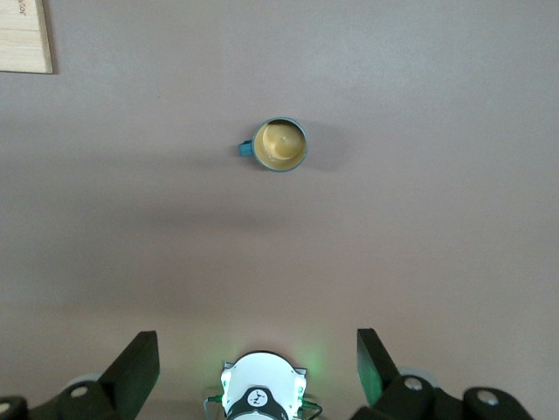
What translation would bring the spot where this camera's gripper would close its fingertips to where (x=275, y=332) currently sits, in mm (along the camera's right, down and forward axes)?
(-2, 195, 549)

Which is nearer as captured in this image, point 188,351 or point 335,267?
point 335,267

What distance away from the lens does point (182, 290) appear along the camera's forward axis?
0.696 meters

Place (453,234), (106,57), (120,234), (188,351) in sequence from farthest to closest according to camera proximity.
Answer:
1. (188,351)
2. (120,234)
3. (453,234)
4. (106,57)

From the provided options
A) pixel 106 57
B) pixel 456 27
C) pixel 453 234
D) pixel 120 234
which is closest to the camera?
pixel 456 27

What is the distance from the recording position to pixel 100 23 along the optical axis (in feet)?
1.810

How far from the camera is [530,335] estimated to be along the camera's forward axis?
2.225ft

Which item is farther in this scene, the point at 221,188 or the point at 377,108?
the point at 221,188

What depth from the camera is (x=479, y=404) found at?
0.093m

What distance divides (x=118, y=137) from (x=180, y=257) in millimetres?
252

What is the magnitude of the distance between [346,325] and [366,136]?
381mm

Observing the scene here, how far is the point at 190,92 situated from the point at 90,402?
55.3 cm

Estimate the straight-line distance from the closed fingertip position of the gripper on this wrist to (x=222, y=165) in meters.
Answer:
0.481

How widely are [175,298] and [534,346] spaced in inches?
29.34

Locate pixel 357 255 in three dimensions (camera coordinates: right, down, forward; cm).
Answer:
(14.6, 8.4, 64.9)

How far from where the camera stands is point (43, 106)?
0.598 metres

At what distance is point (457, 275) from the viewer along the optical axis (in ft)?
2.130

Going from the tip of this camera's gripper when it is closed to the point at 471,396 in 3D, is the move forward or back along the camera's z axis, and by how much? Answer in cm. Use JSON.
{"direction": "back", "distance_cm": 6.7}

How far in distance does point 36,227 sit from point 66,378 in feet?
1.239

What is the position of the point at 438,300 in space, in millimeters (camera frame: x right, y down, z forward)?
(311, 177, 668)

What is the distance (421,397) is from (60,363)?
922mm

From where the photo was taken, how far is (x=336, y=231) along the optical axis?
637mm

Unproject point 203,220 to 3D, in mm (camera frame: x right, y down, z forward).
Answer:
(-148, 16, 646)

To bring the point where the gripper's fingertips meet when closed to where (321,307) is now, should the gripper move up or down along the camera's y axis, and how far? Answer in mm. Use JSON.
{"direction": "down", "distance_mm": 136}

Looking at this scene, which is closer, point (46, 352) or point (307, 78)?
point (307, 78)

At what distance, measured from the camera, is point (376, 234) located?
63.5 centimetres

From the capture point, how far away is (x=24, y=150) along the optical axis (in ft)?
2.048
